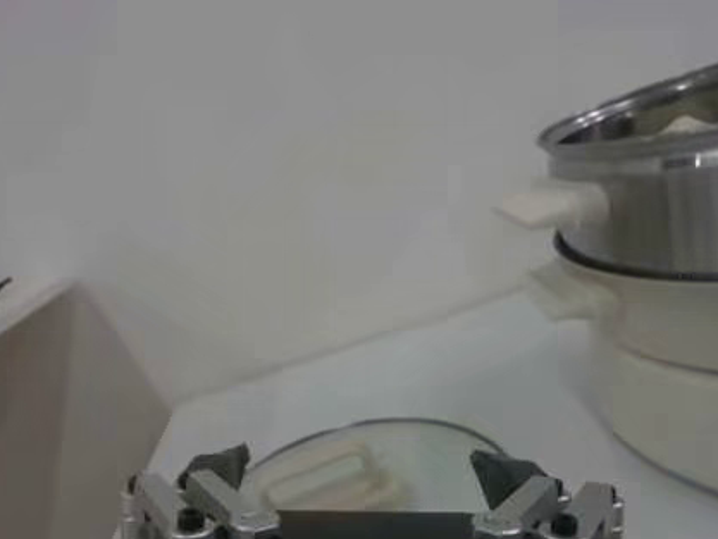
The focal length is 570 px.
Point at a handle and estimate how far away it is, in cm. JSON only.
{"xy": [557, 204], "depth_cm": 31.8}
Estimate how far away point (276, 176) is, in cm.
65.4
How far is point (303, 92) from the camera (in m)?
0.623
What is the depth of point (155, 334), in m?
0.715
